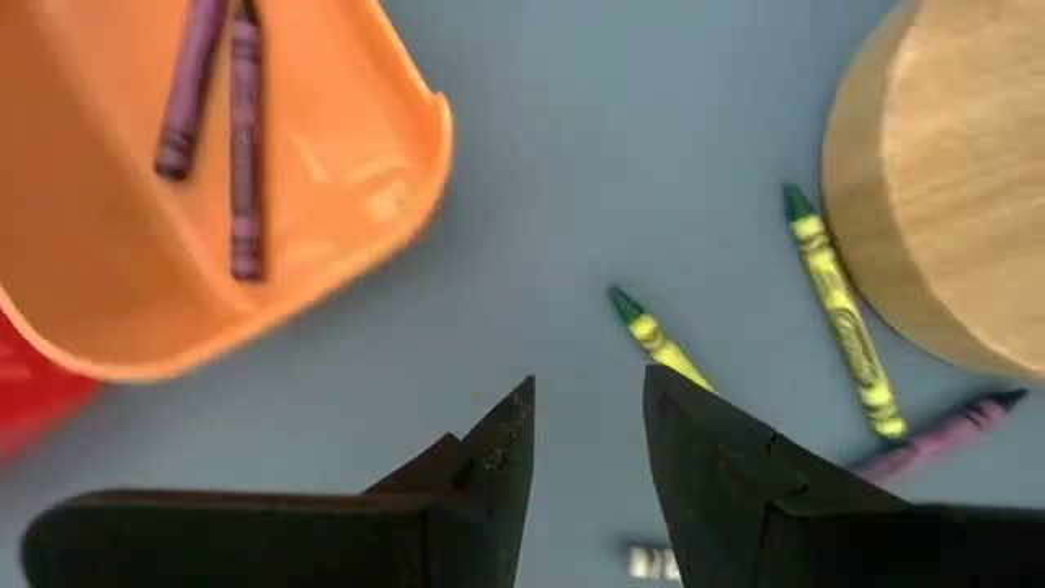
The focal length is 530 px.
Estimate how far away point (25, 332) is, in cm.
11.0
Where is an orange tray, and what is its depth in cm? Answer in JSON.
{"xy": [124, 301], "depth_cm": 13.8}
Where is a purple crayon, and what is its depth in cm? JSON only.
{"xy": [201, 57], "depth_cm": 16.4}
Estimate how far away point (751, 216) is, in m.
0.178
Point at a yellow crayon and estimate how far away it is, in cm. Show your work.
Pixel: (807, 222)
Edges: (791, 185), (894, 438)
Size in the image = √((894 - 791)² + (438 - 185)²) = 273 px
Real size ≈ 9.1 cm
Depth = focal length · real size / size in the image = 530 · 9.1 / 273 = 17.7 cm
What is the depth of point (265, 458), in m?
0.172
